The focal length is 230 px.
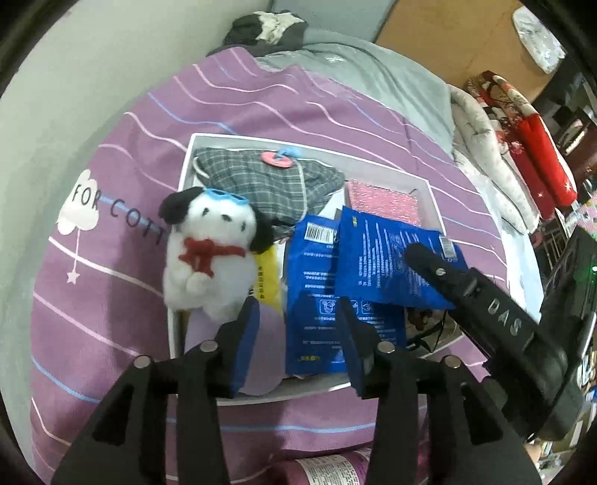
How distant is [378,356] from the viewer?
7.2 cm

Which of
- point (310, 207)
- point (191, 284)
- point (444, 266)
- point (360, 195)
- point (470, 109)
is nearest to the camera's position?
point (191, 284)

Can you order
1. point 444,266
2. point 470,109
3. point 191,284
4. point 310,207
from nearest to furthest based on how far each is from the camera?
point 191,284
point 444,266
point 310,207
point 470,109

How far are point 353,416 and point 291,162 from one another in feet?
0.68

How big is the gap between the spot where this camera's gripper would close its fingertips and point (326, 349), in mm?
43

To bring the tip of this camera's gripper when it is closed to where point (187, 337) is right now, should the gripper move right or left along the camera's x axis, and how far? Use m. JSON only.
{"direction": "left", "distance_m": 0.061}

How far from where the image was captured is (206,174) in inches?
6.16

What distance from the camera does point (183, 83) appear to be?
18.8 centimetres

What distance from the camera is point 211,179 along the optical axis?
0.16 metres

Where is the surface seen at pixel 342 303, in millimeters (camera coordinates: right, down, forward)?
(23, 29, 110)

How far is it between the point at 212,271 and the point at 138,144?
0.450ft

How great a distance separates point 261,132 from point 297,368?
208 mm

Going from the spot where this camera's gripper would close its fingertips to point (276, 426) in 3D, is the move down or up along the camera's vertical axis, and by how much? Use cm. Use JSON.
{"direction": "down", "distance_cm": 8.8}

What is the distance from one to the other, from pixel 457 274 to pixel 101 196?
240 millimetres

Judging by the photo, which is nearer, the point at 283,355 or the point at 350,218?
the point at 283,355

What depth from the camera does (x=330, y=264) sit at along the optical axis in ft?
0.55

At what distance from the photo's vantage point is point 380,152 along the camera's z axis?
25.6 centimetres

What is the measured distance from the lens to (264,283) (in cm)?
14.9

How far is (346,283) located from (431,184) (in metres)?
0.23

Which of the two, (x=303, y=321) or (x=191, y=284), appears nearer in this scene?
(x=191, y=284)

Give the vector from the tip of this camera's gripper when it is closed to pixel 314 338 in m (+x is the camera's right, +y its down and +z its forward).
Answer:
(0.012, 0.027, 0.013)

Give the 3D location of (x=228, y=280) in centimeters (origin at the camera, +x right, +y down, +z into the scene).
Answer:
(-3.3, 1.7, 10.9)

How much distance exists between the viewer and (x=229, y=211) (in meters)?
0.12

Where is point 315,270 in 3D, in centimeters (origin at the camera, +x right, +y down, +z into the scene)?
(1.4, 1.8, 16.2)

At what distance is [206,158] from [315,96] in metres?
0.17

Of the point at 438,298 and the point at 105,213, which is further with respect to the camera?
the point at 438,298

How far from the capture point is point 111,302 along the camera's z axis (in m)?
0.10
